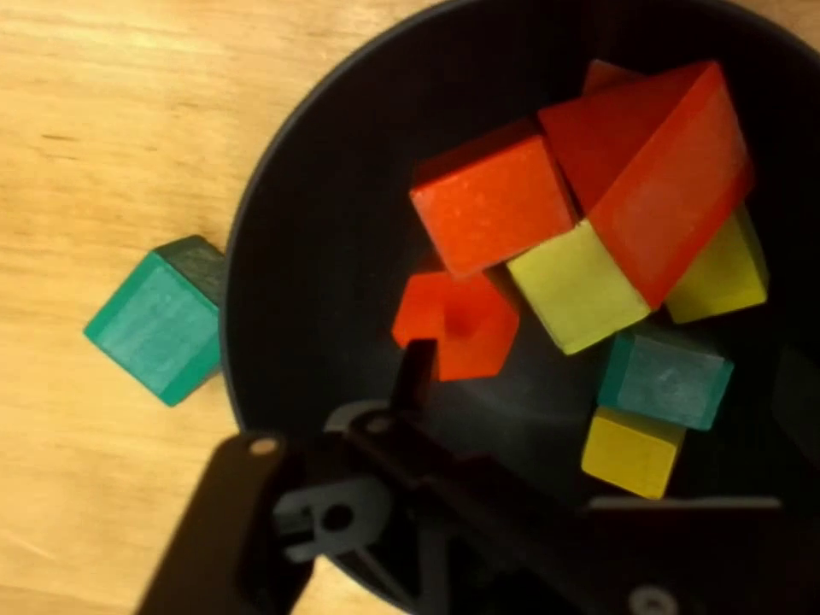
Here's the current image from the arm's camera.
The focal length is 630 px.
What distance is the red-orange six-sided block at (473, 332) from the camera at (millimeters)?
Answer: 188 millimeters.
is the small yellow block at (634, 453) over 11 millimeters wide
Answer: Yep.
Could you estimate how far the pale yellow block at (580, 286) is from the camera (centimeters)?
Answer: 16.8 centimeters.
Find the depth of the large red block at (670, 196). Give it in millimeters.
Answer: 151 millimeters.
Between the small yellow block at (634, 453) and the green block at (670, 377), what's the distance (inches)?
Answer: 1.1 inches.
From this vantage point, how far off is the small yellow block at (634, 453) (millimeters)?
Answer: 194 millimeters.
